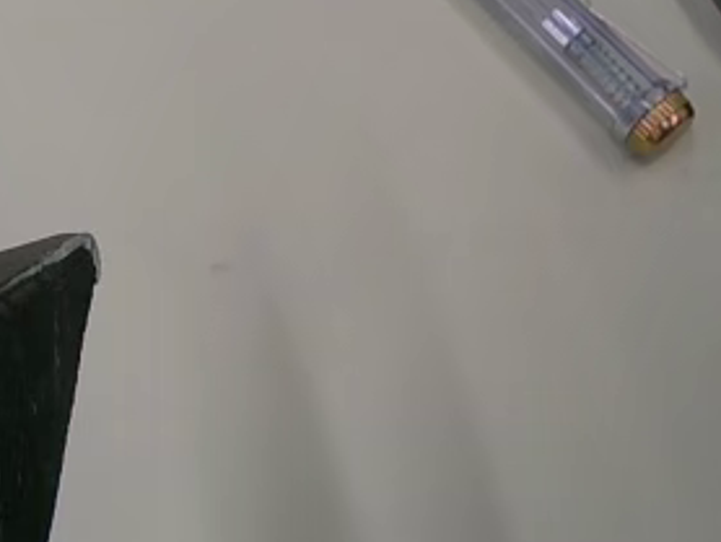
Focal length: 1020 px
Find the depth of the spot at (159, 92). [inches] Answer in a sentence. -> I'd say 7.4 inches.
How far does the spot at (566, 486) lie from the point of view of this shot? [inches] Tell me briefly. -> About 6.5 inches from the camera.
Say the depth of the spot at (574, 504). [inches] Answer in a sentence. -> It's roughly 6.5 inches from the lens.
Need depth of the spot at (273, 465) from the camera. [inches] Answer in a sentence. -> It's roughly 6.7 inches from the lens.
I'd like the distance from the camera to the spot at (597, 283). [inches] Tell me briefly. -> 6.9 inches, roughly.
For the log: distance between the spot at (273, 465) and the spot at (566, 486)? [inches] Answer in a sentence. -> I get 1.9 inches.
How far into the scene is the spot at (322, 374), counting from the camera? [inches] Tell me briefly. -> 6.8 inches from the camera.
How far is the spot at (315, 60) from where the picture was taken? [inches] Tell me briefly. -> Somewhere near 7.4 inches.
